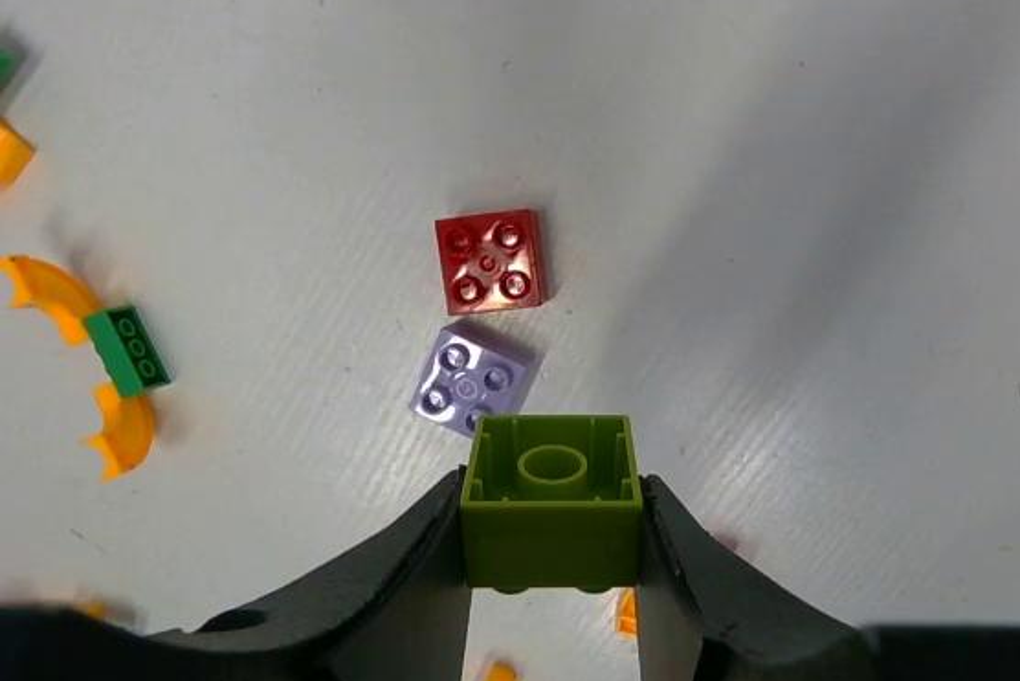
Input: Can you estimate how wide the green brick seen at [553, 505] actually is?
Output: Somewhere near 1.2 in.
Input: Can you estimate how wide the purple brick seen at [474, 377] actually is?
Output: Roughly 1.4 in.
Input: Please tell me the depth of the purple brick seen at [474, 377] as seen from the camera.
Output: Roughly 9.5 in from the viewpoint.
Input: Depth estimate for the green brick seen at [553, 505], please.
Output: 4.9 in or so.
